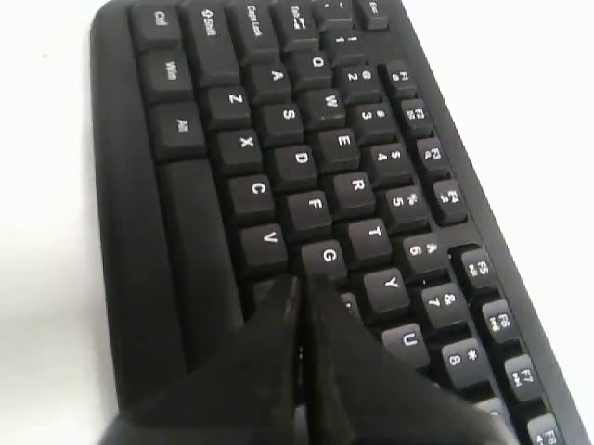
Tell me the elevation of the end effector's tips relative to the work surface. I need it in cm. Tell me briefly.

I'd estimate 4.6 centimetres.

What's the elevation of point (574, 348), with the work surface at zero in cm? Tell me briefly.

It's 0.0 centimetres up.

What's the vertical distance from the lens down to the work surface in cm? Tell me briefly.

It's 16.6 centimetres up.

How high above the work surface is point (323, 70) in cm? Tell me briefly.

It's 2.0 centimetres up.

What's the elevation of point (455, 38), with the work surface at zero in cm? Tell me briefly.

It's 0.0 centimetres up.

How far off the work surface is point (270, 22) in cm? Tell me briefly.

It's 1.9 centimetres up.

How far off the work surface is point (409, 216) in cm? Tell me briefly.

It's 2.0 centimetres up.

